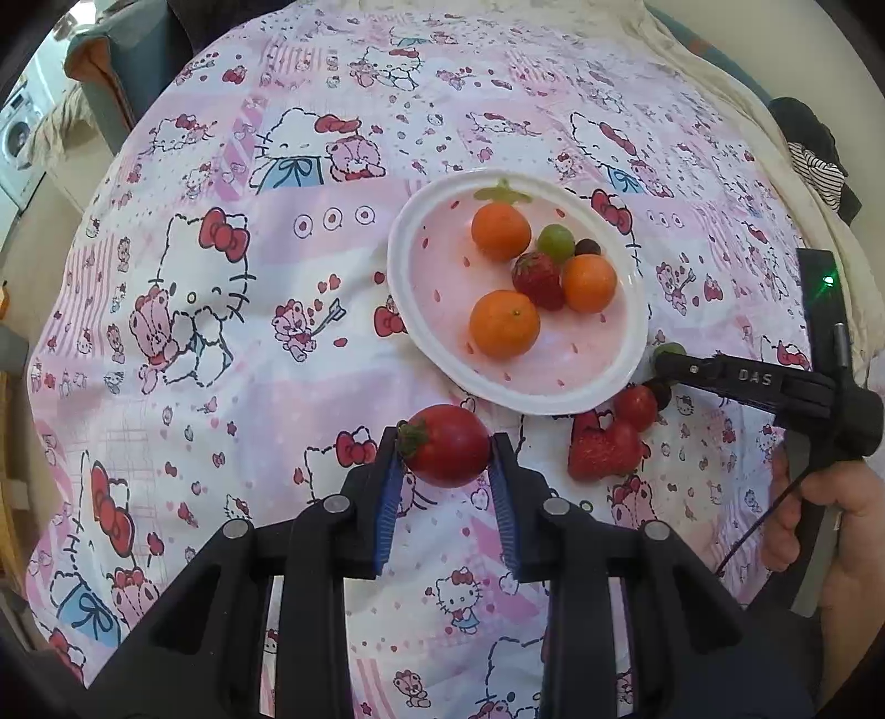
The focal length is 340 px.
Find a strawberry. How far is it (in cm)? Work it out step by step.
Position in the image: (536, 273)
Edges: (531, 252), (542, 308)
Span in pixels = √((542 − 531)² + (308 − 252)²) = 57 px
True span ≈ 4.0 cm
Distance from the camera = focal length × true span / span in pixels = 340 × 4.0 / 57 = 23.9 cm
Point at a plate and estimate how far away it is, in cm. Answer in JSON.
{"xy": [582, 358], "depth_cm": 23.4}
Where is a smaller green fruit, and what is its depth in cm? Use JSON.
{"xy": [554, 240], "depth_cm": 24.2}
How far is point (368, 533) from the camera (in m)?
0.070
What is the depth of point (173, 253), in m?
0.175
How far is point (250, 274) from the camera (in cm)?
19.4
